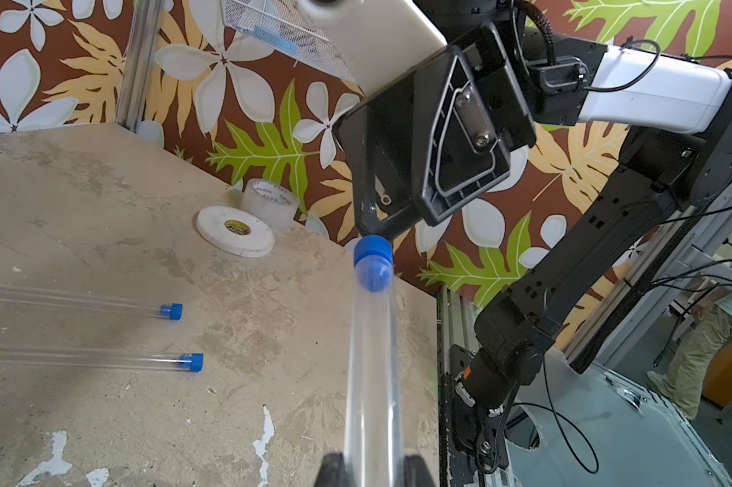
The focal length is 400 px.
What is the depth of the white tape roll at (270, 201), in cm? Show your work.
True span ~ 9.1 cm
Opposite edges: (244, 191), (293, 216)
Span in pixels = sqrt((293 - 244)**2 + (216 - 191)**2) = 55 px
Distance = focal length * true span / span in pixels = 400 * 9.1 / 55 = 66.2 cm
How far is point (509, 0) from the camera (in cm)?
24.7
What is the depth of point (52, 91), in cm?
64.5
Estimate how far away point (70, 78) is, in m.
0.663
